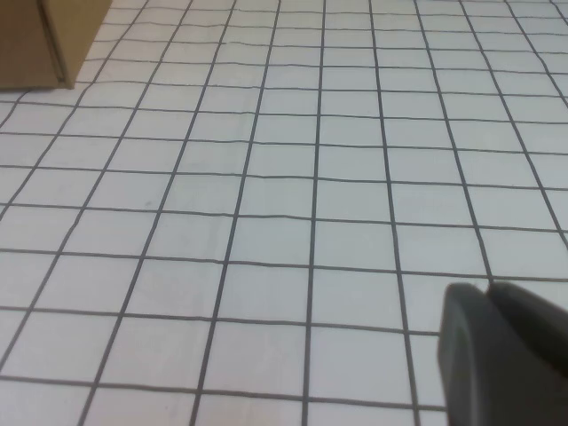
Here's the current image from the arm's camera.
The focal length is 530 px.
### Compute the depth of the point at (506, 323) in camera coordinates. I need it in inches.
About 3.7 inches

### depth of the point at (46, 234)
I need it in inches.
About 12.3 inches

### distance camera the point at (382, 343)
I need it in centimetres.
About 25.2 centimetres

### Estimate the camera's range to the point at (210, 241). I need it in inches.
About 12.0 inches

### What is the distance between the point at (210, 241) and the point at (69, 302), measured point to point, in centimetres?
About 8.0 centimetres

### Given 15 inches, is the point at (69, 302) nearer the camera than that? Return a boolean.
True

